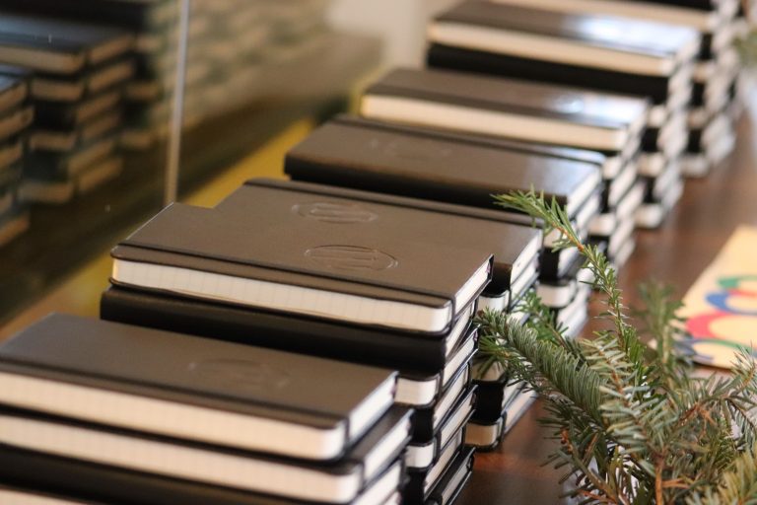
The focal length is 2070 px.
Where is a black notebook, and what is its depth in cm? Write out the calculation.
Pixel: (304, 266)
Edges: (114, 249), (481, 287)
Apparent span = sqrt((481 - 114)**2 + (287 - 249)**2) = 369 px
True span ~ 19.7 cm
Distance = focal length * true span / apparent span = 2070 * 19.7 / 369 = 110.5 cm
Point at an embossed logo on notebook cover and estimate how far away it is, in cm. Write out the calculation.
Pixel: (241, 374)
Edges: (189, 367), (289, 380)
Apparent span = sqrt((289 - 189)**2 + (380 - 367)**2) = 101 px
True span ~ 4.9 cm
Distance = focal length * true span / apparent span = 2070 * 4.9 / 101 = 100.4 cm
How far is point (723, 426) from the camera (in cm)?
105.7
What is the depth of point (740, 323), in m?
1.436
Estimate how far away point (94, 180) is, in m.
1.429
